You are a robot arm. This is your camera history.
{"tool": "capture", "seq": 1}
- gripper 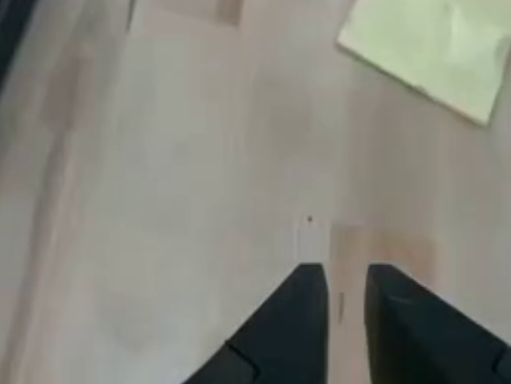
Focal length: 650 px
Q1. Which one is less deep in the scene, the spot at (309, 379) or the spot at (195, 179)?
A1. the spot at (309, 379)

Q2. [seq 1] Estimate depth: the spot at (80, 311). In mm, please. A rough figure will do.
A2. 208 mm

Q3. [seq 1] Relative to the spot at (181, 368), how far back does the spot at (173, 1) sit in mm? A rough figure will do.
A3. 65 mm

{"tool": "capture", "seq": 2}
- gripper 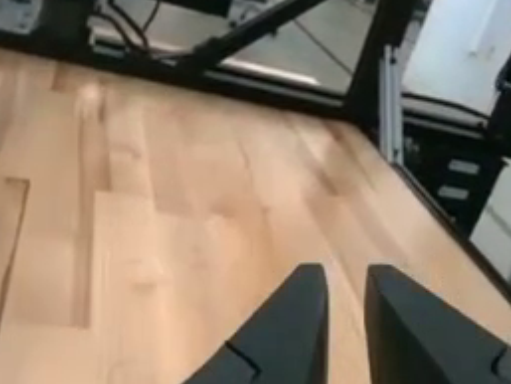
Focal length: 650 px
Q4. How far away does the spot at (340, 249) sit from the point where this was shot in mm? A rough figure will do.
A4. 517 mm

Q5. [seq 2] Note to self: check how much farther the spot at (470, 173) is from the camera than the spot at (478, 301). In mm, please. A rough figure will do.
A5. 344 mm

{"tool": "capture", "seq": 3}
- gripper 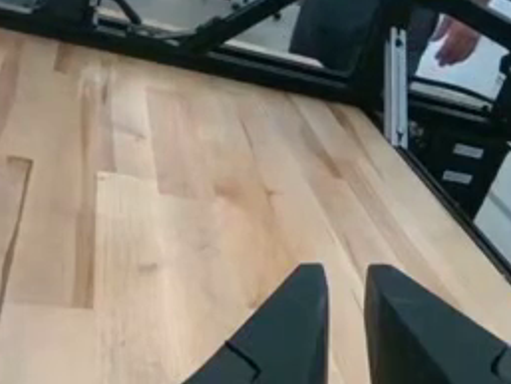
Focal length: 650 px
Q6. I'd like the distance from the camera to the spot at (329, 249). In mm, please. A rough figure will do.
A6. 471 mm

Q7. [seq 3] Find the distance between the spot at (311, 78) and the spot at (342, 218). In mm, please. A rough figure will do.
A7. 308 mm

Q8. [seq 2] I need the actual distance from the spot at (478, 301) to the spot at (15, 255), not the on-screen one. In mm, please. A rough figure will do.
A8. 342 mm

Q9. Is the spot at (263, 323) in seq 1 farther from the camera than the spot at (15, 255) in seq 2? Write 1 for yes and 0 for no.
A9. 0

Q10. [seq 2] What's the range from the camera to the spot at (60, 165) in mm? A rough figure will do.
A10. 505 mm

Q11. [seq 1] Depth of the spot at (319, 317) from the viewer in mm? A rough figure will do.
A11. 84 mm

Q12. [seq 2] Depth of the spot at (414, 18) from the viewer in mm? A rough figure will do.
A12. 768 mm

